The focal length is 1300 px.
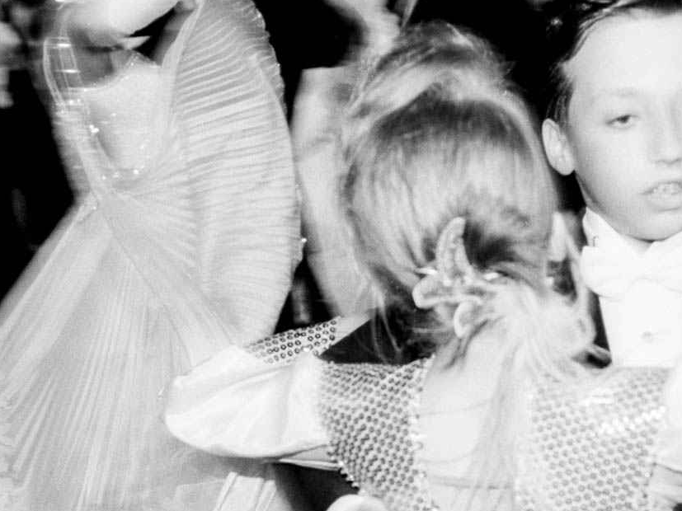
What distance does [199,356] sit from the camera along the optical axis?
71.4 inches

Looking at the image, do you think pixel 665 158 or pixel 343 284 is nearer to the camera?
pixel 665 158

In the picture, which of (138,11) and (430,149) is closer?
(430,149)

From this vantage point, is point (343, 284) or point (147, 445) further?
point (343, 284)

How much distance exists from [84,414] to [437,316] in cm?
181

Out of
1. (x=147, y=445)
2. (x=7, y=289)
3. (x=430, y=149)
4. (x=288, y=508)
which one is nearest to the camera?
(x=430, y=149)

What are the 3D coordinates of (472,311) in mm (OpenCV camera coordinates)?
(128, 54, 1263)

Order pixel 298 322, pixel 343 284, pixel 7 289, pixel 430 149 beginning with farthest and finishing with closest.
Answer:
pixel 7 289, pixel 298 322, pixel 343 284, pixel 430 149

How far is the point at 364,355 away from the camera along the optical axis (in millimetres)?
1648

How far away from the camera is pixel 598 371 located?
1.27 meters

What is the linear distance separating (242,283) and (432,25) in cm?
125

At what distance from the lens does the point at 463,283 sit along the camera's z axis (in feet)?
4.10

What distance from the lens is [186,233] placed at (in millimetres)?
2609

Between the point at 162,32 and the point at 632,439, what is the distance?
2238 millimetres

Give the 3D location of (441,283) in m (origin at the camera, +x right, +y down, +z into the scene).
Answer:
(0.10, 0.03, 1.25)

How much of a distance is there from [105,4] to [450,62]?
6.20 feet

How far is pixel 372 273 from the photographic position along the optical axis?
1376 mm

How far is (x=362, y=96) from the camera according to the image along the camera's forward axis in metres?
1.40

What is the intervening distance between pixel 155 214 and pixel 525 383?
1.50 meters

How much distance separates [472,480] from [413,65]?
1.43ft

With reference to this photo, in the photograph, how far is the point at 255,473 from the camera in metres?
1.63

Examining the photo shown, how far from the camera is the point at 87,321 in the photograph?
10.0 feet

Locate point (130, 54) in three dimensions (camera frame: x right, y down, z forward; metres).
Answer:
(-0.48, -0.46, 3.10)
